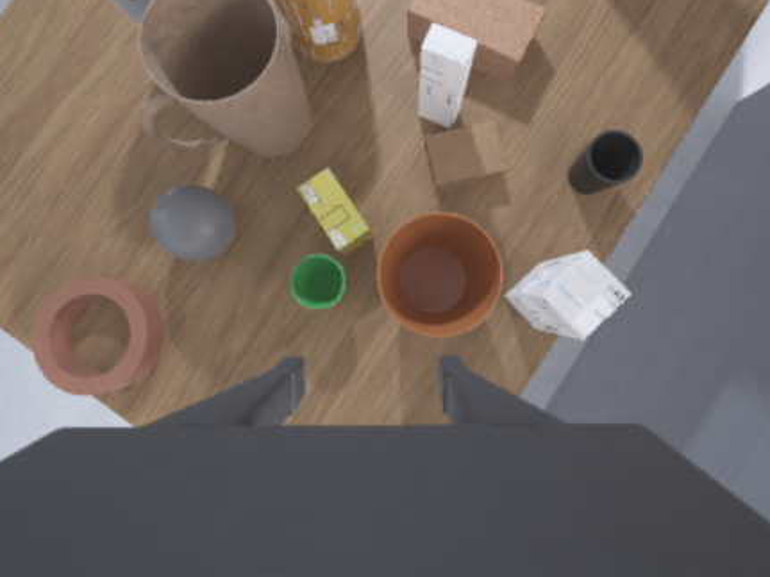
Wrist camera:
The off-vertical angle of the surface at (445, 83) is 0°.
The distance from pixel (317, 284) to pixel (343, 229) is 6.8 cm.
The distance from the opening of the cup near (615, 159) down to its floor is 4.5 cm.
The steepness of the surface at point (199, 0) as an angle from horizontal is 88°.
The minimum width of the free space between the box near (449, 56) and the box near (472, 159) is 0.9 cm.
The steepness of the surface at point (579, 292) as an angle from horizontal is 0°.
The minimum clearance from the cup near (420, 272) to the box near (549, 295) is 2.4 cm.
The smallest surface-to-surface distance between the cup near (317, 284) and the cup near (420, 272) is 3.5 cm.
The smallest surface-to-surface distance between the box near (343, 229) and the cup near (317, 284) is 0.8 cm.
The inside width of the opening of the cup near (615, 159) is 4.1 cm.
